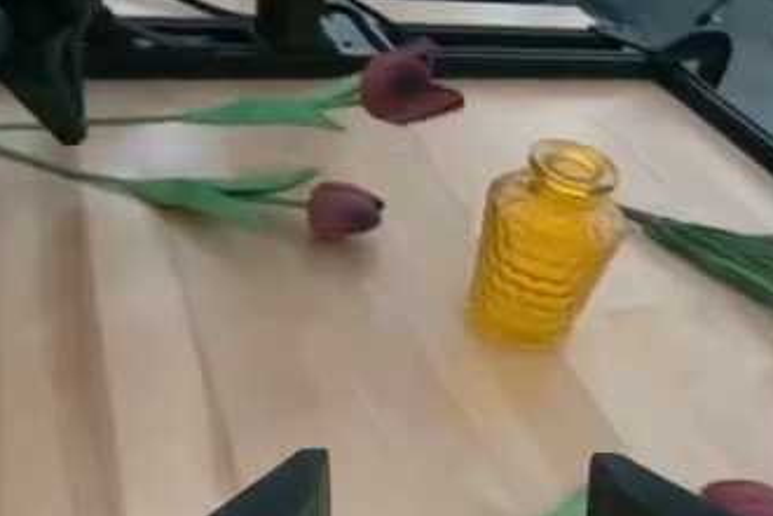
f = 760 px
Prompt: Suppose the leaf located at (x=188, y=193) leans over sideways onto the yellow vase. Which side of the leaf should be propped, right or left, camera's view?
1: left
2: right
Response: 2

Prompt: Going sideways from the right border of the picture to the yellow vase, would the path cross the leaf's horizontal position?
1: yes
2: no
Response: 2

